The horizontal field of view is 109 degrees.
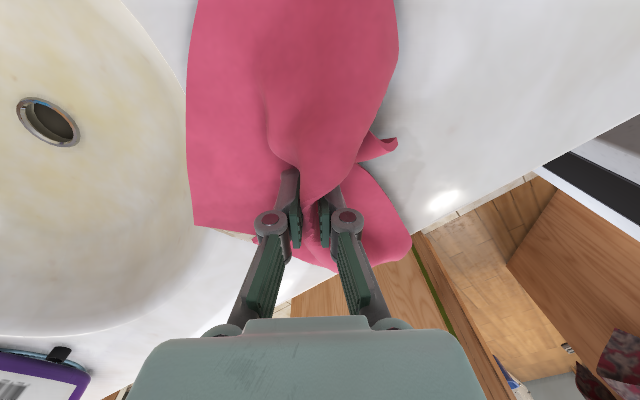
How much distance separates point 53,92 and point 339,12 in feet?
1.000

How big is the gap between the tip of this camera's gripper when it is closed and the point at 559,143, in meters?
0.157

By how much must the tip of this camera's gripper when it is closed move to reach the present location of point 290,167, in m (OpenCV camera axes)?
(-0.012, -0.019, 0.005)

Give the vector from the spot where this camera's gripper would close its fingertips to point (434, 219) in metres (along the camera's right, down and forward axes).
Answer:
(0.094, 0.017, 0.040)

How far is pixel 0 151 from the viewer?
0.837 feet

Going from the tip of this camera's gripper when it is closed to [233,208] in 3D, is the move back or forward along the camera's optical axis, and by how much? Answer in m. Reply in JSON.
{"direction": "forward", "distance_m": 0.021}

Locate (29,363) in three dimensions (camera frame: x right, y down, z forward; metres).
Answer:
(-0.371, 0.209, 0.292)

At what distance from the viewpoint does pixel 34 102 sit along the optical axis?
22.8 cm

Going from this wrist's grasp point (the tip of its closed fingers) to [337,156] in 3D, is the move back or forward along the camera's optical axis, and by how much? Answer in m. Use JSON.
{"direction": "back", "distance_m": 0.042}

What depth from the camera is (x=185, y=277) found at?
22.0 centimetres

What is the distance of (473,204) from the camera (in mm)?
1224

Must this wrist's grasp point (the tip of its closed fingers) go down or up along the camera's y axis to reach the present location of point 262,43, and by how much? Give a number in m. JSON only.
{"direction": "up", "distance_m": 0.067}

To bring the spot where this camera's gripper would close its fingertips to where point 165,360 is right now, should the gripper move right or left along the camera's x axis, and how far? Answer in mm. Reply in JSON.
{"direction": "left", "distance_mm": 27}

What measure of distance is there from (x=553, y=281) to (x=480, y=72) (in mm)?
1689

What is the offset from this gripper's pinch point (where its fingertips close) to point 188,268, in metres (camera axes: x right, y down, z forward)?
(-0.119, 0.067, 0.081)

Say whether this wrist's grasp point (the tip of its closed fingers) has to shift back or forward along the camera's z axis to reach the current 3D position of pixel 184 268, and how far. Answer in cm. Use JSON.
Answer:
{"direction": "forward", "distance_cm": 8.8}

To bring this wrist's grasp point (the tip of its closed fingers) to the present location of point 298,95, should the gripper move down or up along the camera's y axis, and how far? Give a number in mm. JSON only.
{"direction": "up", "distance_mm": 44}

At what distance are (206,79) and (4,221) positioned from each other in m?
0.391

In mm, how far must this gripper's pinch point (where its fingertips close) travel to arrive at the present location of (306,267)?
95

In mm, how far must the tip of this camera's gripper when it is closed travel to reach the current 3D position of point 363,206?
42
